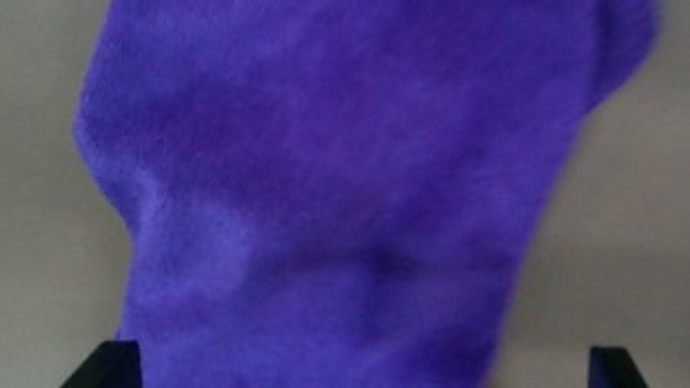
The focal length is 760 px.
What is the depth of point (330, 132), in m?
0.200
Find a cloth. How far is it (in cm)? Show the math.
Pixel: (359, 181)
Endpoints: (79, 100), (536, 226)
Size in the image = sqrt((536 - 79)^2 + (226 - 100)^2) = 474 px
Actual size ≈ 13.2 cm
Depth = focal length * actual size / size in the image = 760 * 13.2 / 474 = 21.2 cm
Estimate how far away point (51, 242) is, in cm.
24.2
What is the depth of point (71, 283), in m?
0.247
